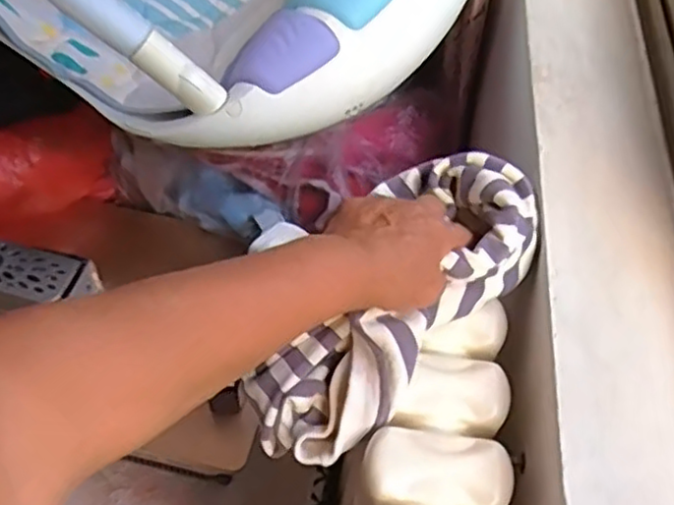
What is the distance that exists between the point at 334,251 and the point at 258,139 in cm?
28.2

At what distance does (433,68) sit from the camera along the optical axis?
0.961m

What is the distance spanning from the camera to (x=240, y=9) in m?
0.790

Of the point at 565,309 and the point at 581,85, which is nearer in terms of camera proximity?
the point at 565,309

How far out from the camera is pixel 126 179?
973 mm

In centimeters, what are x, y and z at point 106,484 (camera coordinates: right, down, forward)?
(-26.6, 26.9, 80.4)

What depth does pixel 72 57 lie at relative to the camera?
736 mm

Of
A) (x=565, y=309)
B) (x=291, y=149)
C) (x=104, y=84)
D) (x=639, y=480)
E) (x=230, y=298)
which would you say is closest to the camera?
(x=230, y=298)

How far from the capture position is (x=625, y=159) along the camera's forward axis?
0.569 m

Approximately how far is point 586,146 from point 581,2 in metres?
0.212

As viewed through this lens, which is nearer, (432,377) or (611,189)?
(432,377)

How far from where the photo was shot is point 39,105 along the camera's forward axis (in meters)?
0.853

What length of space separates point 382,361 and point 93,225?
646 mm

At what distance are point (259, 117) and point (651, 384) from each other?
38.3cm

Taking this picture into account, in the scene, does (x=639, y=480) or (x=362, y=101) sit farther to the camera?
(x=362, y=101)

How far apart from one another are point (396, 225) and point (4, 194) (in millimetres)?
624

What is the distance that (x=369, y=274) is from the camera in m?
0.397

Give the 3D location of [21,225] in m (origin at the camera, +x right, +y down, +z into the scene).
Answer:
(-0.418, -0.036, 0.920)

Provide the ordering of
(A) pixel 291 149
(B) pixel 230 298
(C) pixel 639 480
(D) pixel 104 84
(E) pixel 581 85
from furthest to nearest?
(A) pixel 291 149 > (D) pixel 104 84 > (E) pixel 581 85 > (C) pixel 639 480 > (B) pixel 230 298

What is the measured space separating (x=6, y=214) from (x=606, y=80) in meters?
0.731

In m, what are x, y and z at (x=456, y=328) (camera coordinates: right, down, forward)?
(0.087, 0.056, 0.507)

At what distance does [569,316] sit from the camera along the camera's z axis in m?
0.473

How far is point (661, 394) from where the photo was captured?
0.435 metres
